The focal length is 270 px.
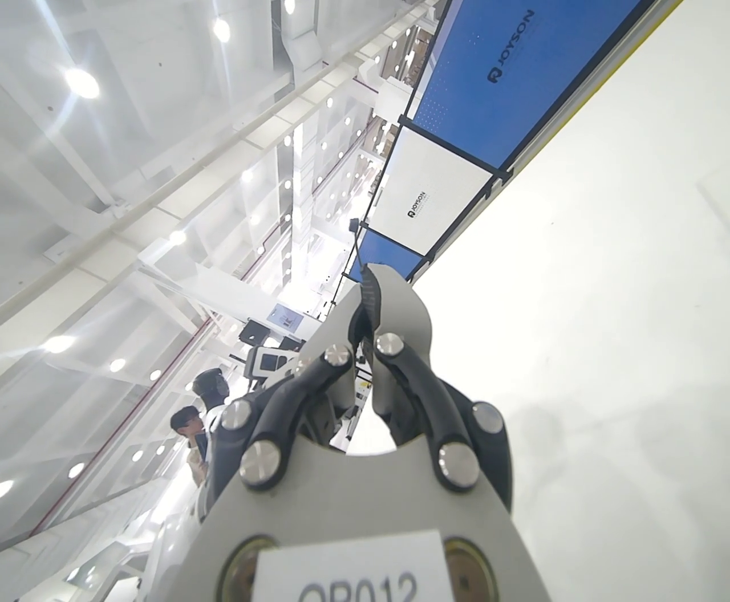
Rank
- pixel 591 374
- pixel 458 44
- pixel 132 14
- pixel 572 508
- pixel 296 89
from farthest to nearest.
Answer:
pixel 296 89, pixel 132 14, pixel 458 44, pixel 591 374, pixel 572 508

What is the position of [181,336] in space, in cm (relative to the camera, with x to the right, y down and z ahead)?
(-580.9, 146.6, 781.0)

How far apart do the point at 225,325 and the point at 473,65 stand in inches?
331.95

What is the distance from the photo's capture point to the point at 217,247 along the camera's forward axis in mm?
7562

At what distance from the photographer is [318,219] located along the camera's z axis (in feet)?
30.117

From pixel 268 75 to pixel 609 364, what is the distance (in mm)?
9961

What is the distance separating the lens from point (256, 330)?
19.132 feet

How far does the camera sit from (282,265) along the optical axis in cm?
909.4

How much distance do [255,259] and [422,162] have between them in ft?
24.912

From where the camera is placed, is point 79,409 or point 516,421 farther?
point 79,409

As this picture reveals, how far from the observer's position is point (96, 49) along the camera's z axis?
440.2 cm

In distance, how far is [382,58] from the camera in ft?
31.934

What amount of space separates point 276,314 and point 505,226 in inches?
236.36

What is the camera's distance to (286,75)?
778.9 centimetres

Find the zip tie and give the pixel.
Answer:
[357,247]

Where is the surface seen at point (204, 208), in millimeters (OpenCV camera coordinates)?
(-4186, -2037, 6443)

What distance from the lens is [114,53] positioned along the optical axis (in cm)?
459.9

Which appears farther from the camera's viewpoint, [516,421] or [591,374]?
[516,421]
